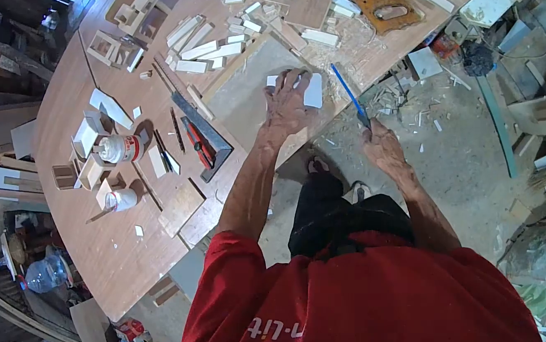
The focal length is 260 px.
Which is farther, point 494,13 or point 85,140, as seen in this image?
point 85,140

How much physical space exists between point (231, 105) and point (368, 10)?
402 mm

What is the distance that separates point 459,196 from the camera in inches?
44.43

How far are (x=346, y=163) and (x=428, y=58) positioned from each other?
723 mm

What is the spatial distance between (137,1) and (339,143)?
3.638 feet

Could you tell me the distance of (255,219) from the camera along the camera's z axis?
0.402 m

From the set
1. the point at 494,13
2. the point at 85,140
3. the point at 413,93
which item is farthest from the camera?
the point at 413,93

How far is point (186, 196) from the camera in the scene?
0.666 m

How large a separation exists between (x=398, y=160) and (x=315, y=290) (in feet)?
0.960

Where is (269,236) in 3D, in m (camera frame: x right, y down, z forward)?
(-0.024, 0.374, 1.420)

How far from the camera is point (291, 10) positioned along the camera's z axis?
1.725ft

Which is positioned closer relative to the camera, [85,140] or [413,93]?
[85,140]

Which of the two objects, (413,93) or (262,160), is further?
(413,93)

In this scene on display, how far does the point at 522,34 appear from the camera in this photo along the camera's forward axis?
2.455ft

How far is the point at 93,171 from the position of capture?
2.370ft

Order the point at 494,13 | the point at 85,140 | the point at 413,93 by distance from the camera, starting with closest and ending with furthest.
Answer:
the point at 494,13
the point at 85,140
the point at 413,93

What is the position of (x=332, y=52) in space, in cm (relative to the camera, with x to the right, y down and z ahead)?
(13.3, -27.3, 53.2)

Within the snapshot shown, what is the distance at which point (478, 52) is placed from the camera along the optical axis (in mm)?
965

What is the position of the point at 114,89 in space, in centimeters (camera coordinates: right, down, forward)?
(-57.8, -28.2, 75.1)

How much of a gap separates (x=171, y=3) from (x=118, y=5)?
0.187 m

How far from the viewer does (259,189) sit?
0.415 metres

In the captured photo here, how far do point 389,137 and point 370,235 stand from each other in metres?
0.185

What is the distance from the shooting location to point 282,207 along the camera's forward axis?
1408 mm
